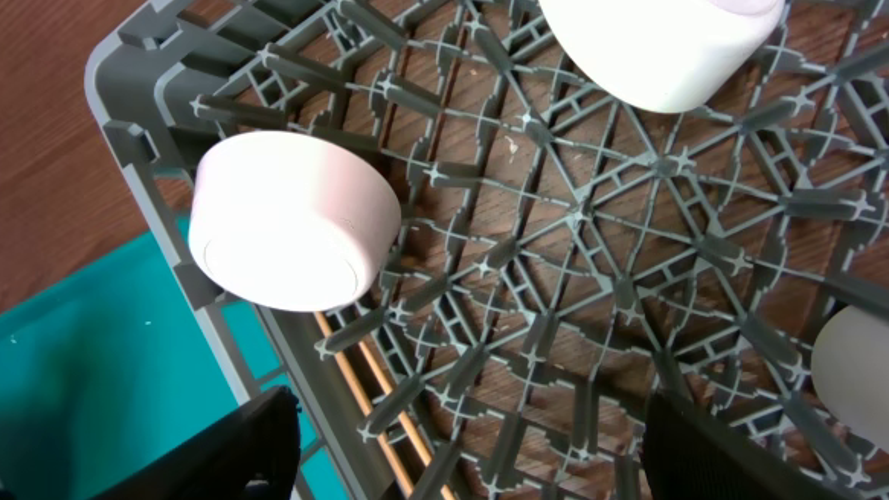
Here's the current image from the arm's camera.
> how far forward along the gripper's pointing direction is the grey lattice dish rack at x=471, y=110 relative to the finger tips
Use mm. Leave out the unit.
263
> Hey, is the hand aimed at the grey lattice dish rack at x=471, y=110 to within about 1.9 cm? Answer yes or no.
yes
